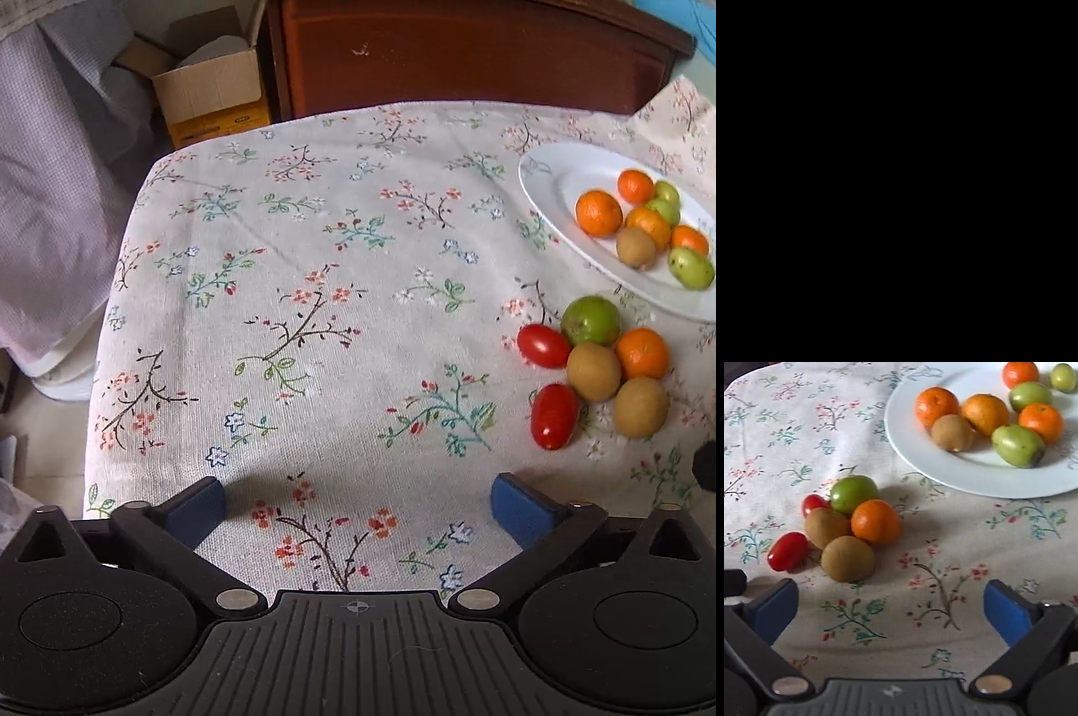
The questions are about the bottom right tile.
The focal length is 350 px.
**Jaw opening for the small orange mandarin at pixel x=876, y=522? Answer in a sentence.**
In reality, the small orange mandarin at pixel x=876, y=522 is 0.031 metres wide.

**Kindly provide the distance between the round green fruit at pixel x=855, y=494 and the small orange mandarin at pixel x=876, y=522. Answer in a sentence.**
The Euclidean distance from the round green fruit at pixel x=855, y=494 to the small orange mandarin at pixel x=876, y=522 measures 0.030 metres.

